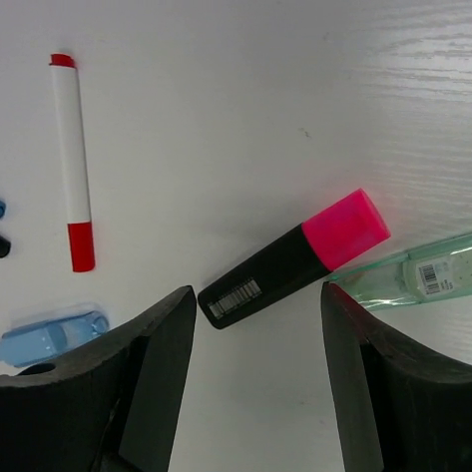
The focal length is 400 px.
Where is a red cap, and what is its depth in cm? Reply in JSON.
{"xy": [347, 229], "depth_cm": 17.3}
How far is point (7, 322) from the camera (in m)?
0.269
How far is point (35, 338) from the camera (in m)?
0.248
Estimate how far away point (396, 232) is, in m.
0.183
